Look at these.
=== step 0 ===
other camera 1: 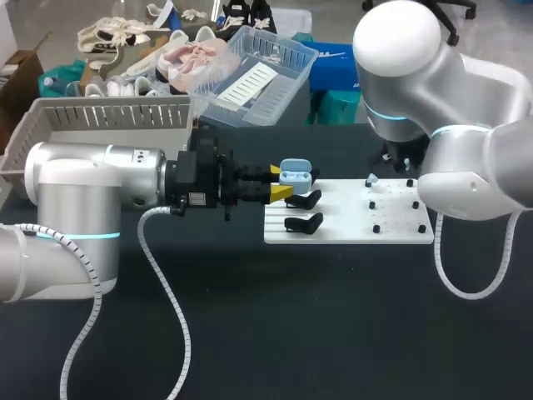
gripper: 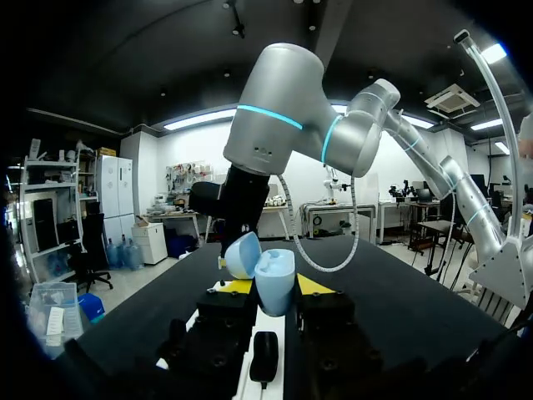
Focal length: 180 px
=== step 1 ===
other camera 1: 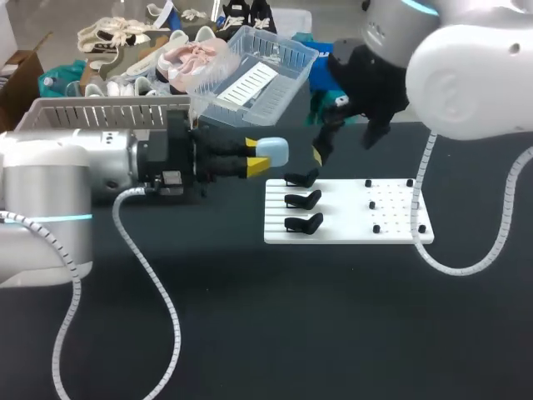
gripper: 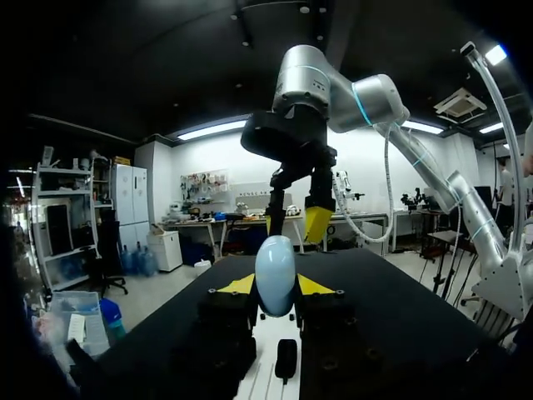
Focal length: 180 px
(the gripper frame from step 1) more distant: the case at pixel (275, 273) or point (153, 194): point (153, 194)
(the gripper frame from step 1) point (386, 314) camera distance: 0.9 feet
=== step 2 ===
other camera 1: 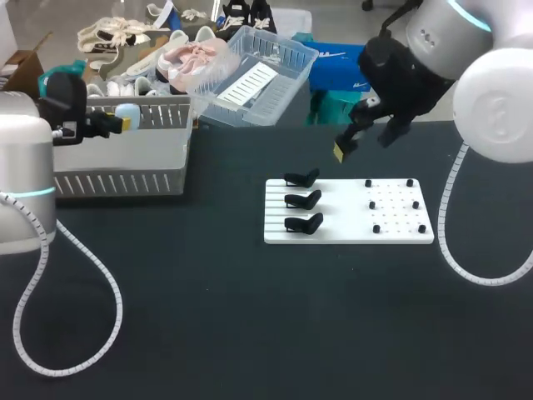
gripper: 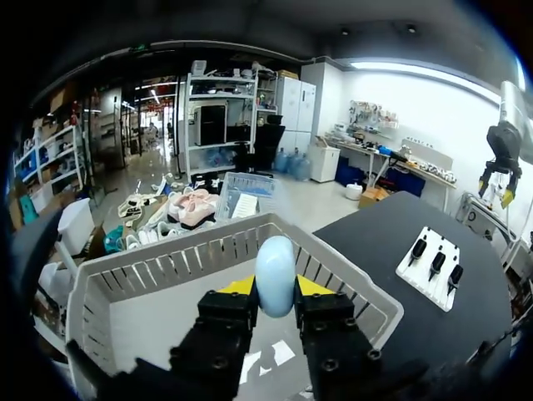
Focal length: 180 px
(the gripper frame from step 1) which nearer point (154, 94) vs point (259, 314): point (259, 314)
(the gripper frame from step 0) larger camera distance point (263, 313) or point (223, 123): point (223, 123)
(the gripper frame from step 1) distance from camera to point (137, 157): 9.5 feet
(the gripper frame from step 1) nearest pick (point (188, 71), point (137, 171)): point (188, 71)
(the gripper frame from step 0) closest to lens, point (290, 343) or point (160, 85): point (290, 343)
